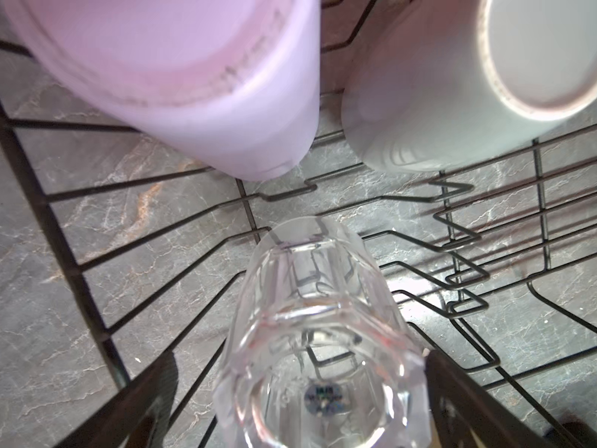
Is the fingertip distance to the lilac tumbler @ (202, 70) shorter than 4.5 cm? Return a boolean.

False

